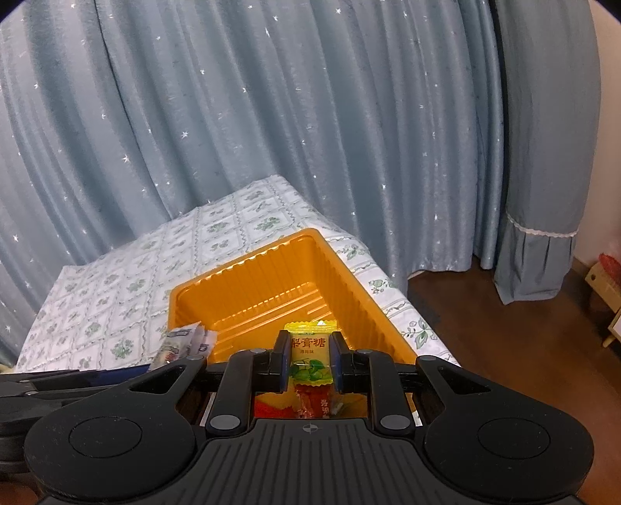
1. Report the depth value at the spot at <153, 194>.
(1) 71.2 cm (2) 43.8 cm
(1) 71.2 cm
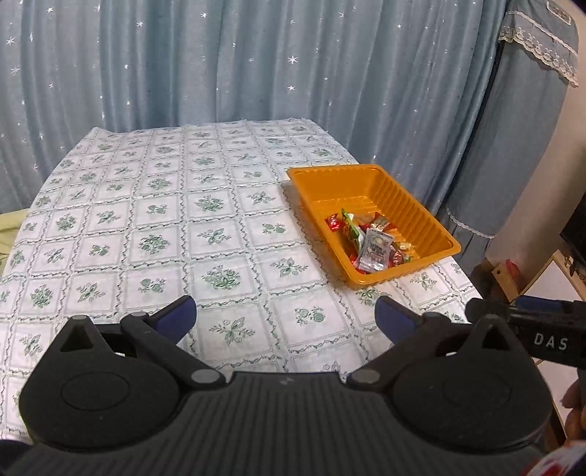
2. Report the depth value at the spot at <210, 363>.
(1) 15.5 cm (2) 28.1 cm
(2) 28.1 cm
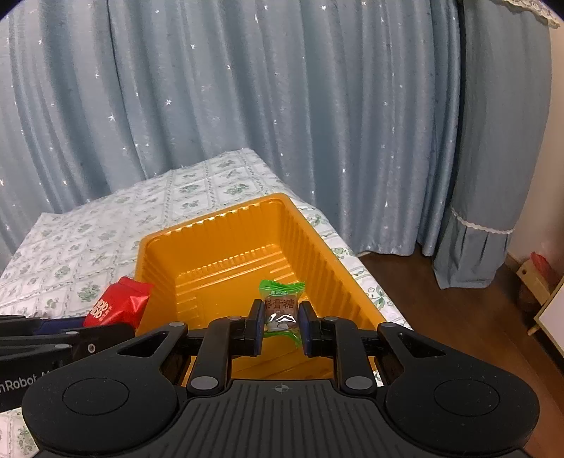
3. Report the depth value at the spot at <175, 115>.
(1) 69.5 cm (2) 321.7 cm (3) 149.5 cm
(1) 69.5 cm
